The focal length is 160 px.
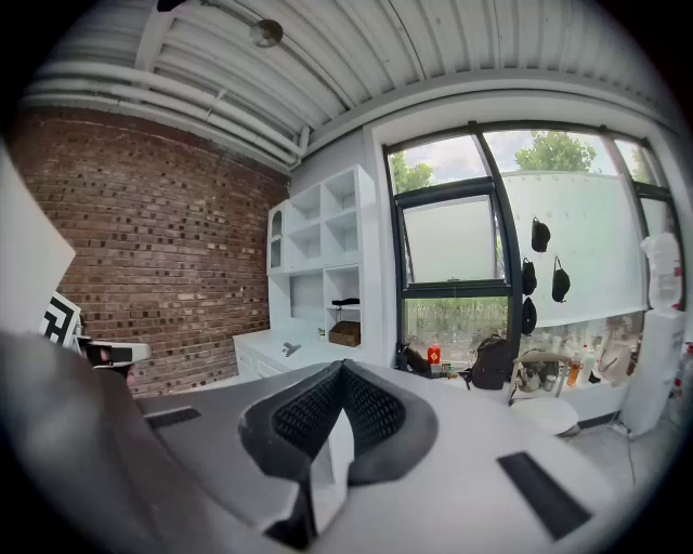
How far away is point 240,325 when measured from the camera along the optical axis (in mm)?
1283

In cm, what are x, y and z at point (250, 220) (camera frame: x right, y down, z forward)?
(-91.7, -58.0, 139.7)

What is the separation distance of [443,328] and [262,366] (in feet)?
4.491

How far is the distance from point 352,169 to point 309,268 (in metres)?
0.723

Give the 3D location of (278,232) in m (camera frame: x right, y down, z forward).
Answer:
(-0.592, -0.426, 1.356)

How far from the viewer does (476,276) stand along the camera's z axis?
1126mm

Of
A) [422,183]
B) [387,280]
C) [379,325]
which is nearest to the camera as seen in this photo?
[379,325]

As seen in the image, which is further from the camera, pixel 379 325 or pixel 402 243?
pixel 402 243

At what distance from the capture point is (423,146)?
127.1cm

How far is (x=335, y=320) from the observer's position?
3.581 feet

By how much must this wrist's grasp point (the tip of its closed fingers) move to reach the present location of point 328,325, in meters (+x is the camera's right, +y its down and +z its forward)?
(-0.104, 0.239, 0.928)

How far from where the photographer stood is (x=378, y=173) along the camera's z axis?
1.208 meters

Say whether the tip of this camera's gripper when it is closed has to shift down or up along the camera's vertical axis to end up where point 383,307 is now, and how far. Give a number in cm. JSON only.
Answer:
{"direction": "down", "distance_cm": 13.5}

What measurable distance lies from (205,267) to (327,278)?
996 millimetres

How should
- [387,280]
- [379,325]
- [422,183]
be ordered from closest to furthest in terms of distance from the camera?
[379,325] → [387,280] → [422,183]

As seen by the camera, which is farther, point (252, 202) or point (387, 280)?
point (252, 202)

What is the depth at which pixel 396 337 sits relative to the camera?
51.72 inches

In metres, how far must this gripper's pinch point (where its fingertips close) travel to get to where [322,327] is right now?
1.287

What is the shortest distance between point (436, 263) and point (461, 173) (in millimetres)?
842

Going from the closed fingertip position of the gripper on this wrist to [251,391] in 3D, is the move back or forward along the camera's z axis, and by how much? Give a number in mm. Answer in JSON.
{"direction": "back", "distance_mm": 42}

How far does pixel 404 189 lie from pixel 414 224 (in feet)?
1.145

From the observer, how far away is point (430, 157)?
1244 millimetres

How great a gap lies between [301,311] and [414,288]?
1.101m

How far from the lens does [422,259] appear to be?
1.355 meters

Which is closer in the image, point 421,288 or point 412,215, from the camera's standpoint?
point 421,288

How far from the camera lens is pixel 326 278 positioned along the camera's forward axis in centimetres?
104.8

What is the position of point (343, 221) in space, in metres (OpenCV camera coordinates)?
(-0.014, -0.399, 1.069)
